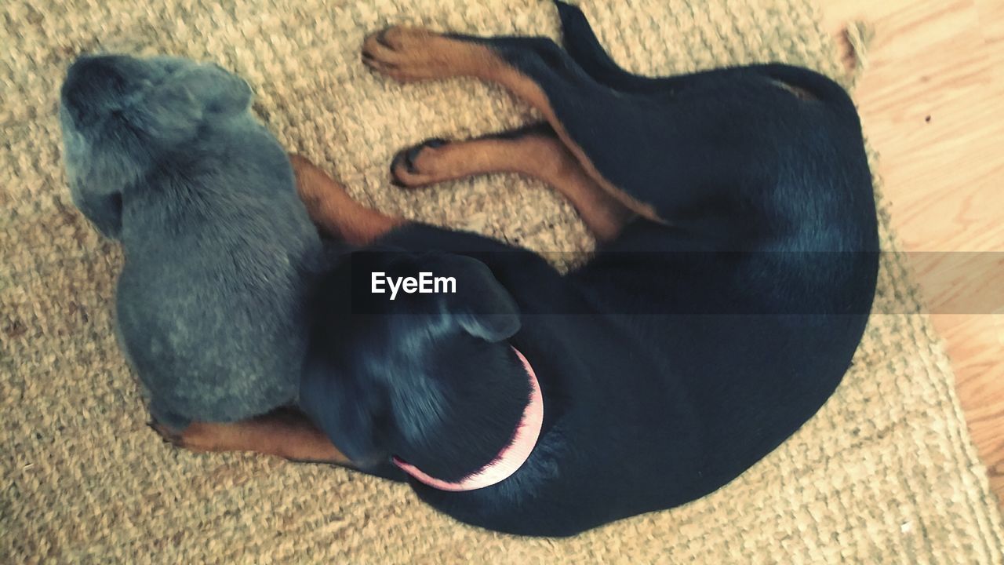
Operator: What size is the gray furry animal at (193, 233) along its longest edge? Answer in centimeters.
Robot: I make the gray furry animal at (193, 233) about 29 cm.
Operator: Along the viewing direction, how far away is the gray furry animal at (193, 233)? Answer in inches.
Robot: Roughly 27 in from the viewpoint.
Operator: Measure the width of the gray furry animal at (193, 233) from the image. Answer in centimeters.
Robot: Close to 14 cm.
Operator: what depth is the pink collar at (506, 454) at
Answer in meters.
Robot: About 0.71 m.
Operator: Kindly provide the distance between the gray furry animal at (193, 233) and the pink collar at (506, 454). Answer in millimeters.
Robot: It's about 288 mm.
